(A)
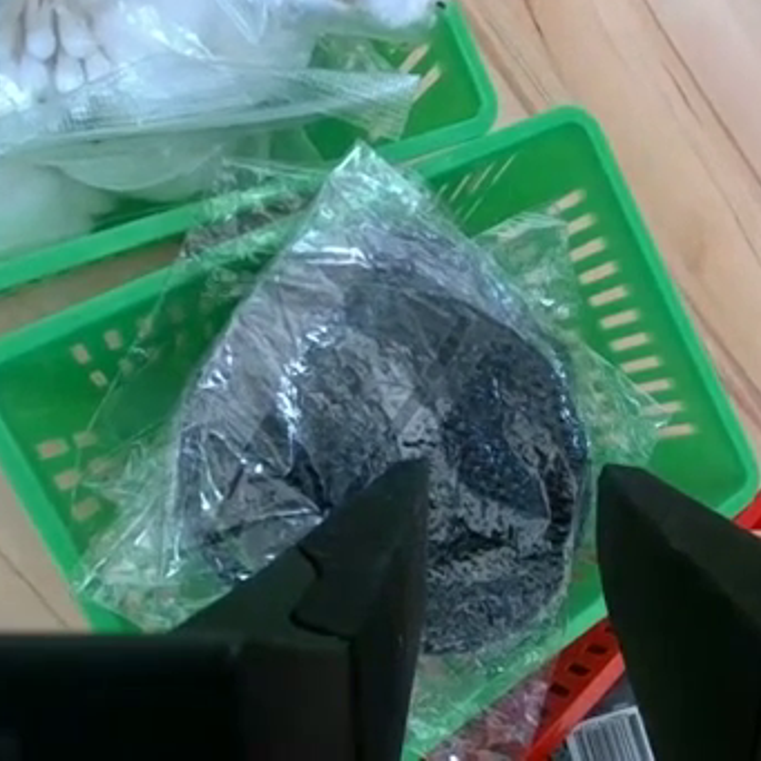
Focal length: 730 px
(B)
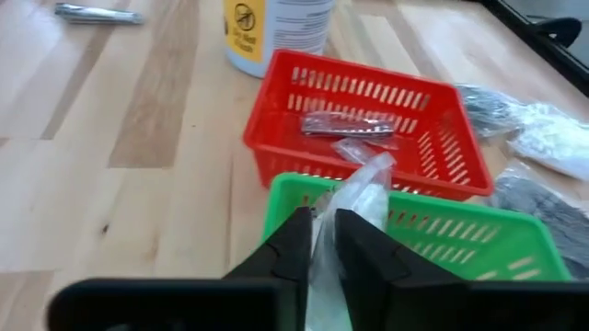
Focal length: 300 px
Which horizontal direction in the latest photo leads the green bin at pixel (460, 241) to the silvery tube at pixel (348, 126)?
Left
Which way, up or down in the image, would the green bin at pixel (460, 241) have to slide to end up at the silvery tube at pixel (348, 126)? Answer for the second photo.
Up
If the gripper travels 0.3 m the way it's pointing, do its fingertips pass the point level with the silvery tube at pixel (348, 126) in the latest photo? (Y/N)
Y
